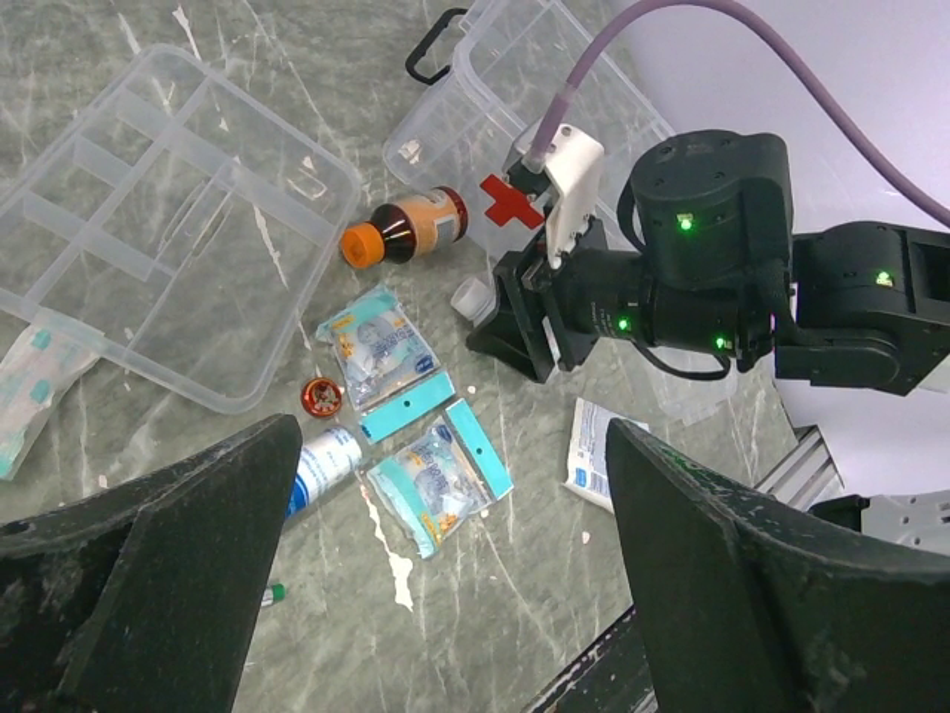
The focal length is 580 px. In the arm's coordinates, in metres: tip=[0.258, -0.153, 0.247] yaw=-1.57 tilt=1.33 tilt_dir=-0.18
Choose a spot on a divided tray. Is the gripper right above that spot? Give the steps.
Divided tray: at (165, 223)
Going straight down, the gripper lands at: (232, 523)
Gap right in the picture ≈ -0.070 m
Gap up in the picture ≈ 0.173 m
Picture right, in the arm's axes = (cos(yaw), sin(yaw)) = (cos(-1.57), sin(-1.57)) = (0.001, -1.000)
Picture up, in the arm's axes = (-sin(yaw), cos(yaw)) = (1.000, 0.001)
Move = gap right × picture right + gap up × picture up = -0.070 × (0.001, -1.000) + 0.173 × (1.000, 0.001) = (0.173, 0.070) m
Goal = tip + move = (0.258, -0.153) + (0.173, 0.070) = (0.431, -0.083) m
Length of the move = √(0.173² + 0.070²) = 0.187 m
Lined up (within 0.02 m)? 0.187 ≥ 0.02, so no
